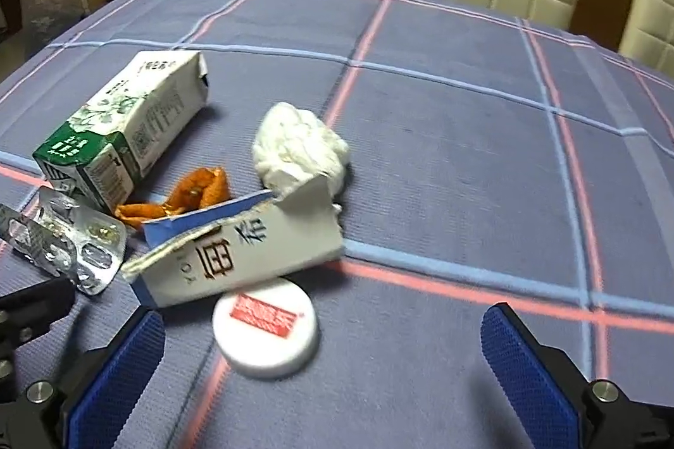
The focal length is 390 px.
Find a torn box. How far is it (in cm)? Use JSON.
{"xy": [247, 255], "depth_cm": 13.8}
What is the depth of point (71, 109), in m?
0.245
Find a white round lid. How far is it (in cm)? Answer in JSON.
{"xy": [266, 327], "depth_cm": 13.6}
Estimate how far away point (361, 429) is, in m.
0.122
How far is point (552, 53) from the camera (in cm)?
32.2
